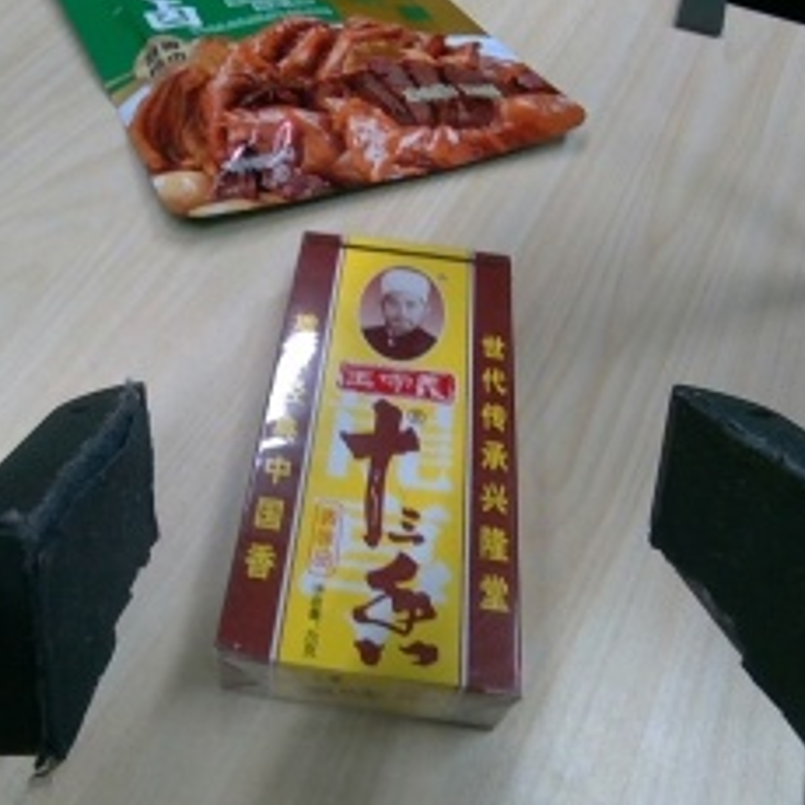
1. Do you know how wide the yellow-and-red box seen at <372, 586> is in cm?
6 centimeters
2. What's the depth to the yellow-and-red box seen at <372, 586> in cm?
15 centimeters
